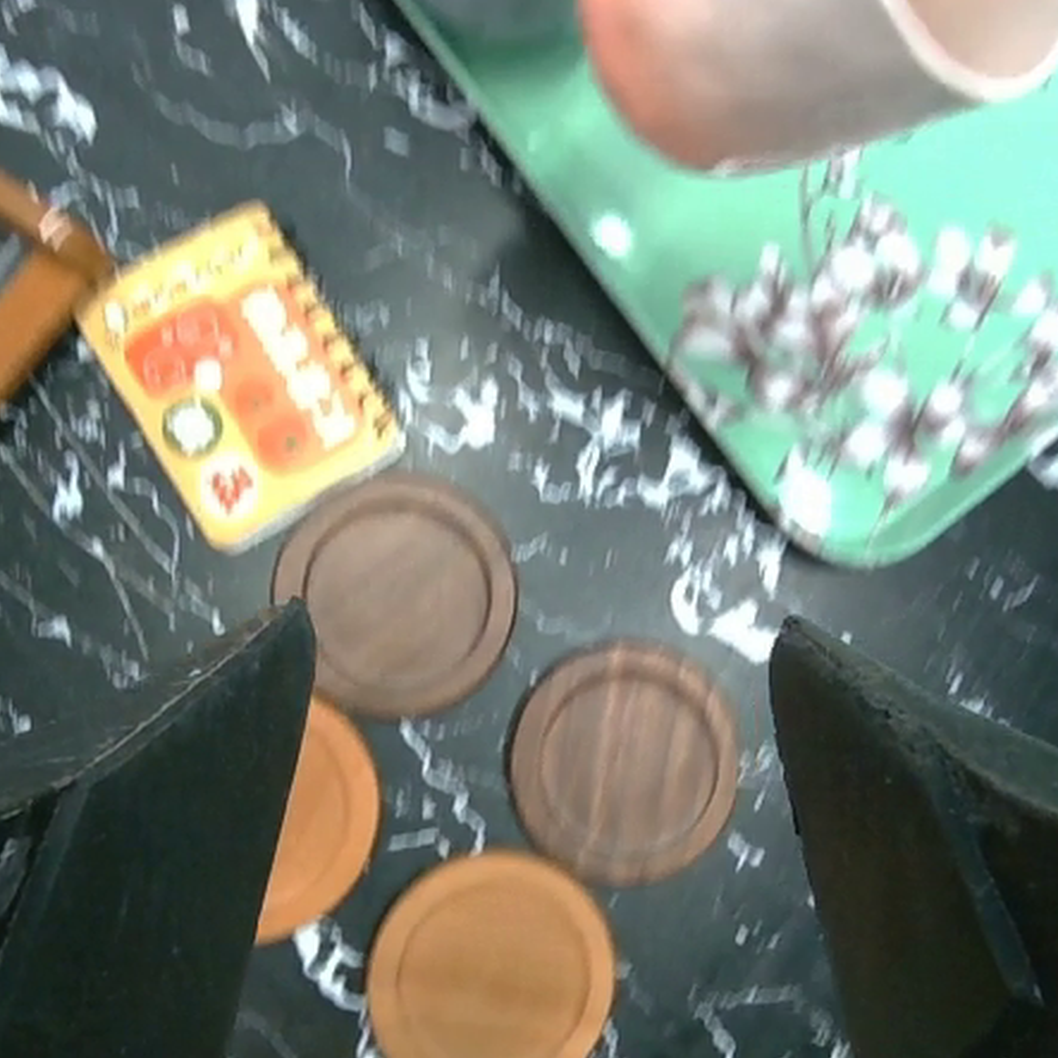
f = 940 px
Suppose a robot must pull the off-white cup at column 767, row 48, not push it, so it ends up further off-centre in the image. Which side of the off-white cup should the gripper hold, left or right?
right
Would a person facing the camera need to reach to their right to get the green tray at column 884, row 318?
no
